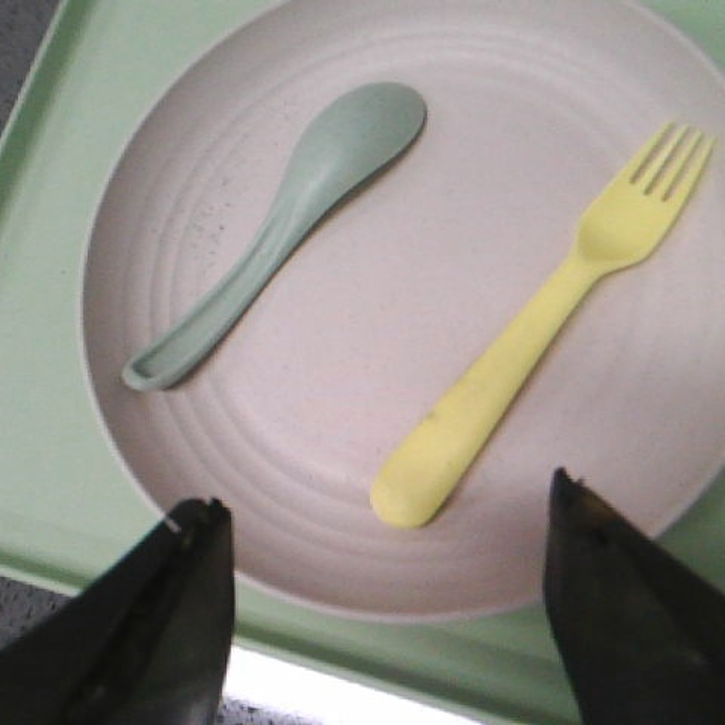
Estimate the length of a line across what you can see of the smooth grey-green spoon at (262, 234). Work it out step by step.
Actual size ≈ 14.7 cm
Opposite edges: (123, 380), (406, 86)
Apparent size = √((406 − 123)² + (380 − 86)²) = 408 px
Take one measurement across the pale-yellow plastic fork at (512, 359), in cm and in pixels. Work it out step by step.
Actual size ≈ 16.0 cm
Opposite edges: (381, 518), (700, 133)
Apparent size = √((700 − 381)² + (518 − 133)²) = 500 px
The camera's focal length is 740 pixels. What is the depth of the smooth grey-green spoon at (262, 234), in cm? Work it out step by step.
Depth = focal length × actual size / apparent size = 740 × 14.7 / 408 = 26.7 cm
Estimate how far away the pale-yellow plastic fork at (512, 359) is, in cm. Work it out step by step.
Depth = focal length × actual size / apparent size = 740 × 16.0 / 500 = 23.7 cm
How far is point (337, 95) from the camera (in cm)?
28.6
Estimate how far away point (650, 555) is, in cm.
9.0
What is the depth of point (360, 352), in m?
0.257
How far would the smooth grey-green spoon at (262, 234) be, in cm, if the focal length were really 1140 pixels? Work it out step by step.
Depth = focal length × actual size / apparent size = 1140 × 14.7 / 408 = 41.1 cm
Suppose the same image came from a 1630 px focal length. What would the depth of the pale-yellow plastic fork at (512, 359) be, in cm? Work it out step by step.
Depth = focal length × actual size / apparent size = 1630 × 16.0 / 500 = 52.2 cm
